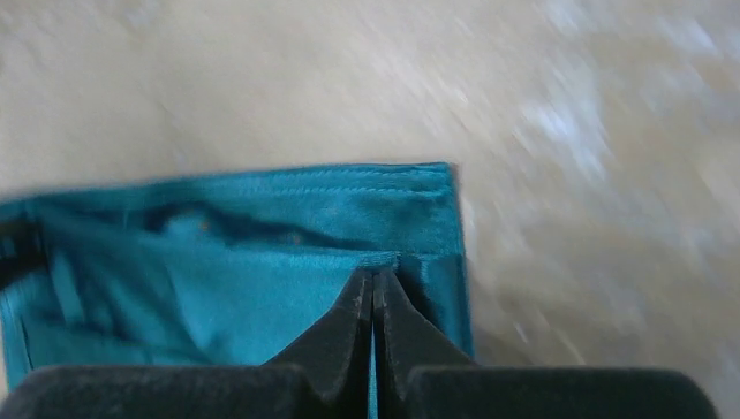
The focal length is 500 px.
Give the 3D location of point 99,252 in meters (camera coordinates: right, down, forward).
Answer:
(-0.114, 0.018, 0.211)

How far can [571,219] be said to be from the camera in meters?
0.128

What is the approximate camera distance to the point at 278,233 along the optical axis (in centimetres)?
17.1

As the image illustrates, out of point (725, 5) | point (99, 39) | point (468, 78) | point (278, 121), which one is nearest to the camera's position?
point (725, 5)

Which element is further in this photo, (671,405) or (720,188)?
(720,188)

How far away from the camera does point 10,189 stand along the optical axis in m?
0.242

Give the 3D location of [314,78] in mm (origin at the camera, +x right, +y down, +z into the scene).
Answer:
(-17, -41, 159)

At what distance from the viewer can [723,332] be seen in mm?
115

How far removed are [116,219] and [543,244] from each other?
0.167m

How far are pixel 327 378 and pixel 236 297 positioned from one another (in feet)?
0.386

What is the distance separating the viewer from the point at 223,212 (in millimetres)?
181

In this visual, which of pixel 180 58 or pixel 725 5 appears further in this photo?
pixel 180 58

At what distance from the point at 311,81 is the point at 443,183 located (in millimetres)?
54

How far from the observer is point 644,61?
0.385ft

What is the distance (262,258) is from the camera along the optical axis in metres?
0.174

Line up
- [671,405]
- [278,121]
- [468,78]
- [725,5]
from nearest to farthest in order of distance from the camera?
[671,405], [725,5], [468,78], [278,121]

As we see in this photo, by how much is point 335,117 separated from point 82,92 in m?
0.123

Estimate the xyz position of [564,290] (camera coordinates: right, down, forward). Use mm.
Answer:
(51, 21, 130)

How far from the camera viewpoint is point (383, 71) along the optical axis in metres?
0.148

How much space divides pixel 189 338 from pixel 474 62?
0.145 meters

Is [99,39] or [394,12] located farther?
[99,39]

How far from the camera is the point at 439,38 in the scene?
0.139 meters
